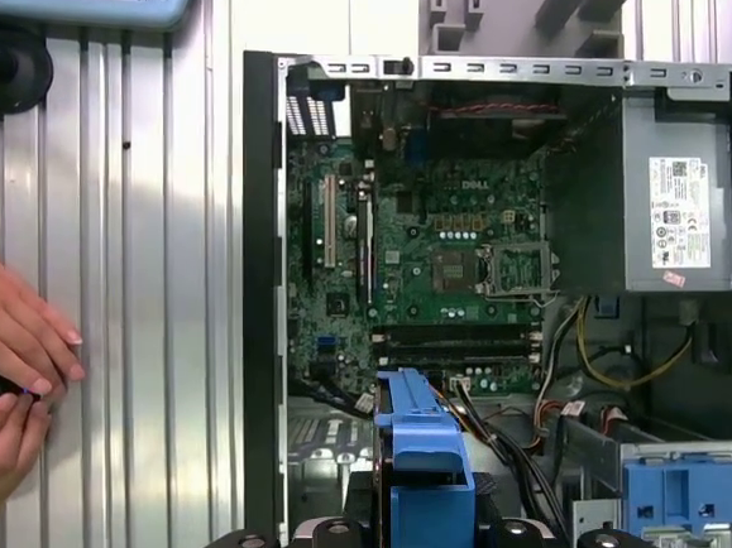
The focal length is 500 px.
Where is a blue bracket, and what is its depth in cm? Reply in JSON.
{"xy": [431, 508], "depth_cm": 12.4}
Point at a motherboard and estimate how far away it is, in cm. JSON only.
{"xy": [420, 262], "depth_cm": 48.6}
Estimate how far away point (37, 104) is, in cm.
48.8
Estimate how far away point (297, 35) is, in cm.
50.0
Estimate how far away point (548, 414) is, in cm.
46.2
